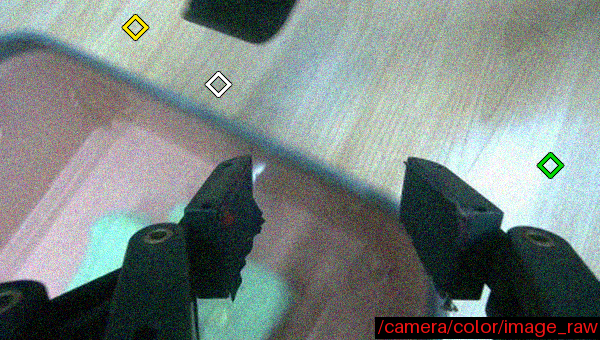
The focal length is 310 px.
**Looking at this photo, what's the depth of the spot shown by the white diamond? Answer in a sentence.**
The spot shown by the white diamond sits about 0.252 m away.

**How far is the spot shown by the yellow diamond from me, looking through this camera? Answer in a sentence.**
Its depth is about 0.283 m.

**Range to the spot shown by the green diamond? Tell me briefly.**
Maybe 0.202 m.

